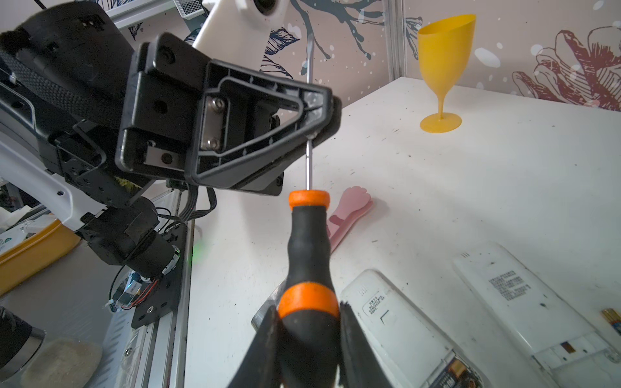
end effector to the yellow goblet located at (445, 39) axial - 33.2cm.
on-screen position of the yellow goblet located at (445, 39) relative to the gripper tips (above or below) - Above.
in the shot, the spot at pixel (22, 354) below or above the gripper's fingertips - Below.
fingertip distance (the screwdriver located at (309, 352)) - 2.0cm.
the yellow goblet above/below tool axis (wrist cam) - Up: 13.1cm.
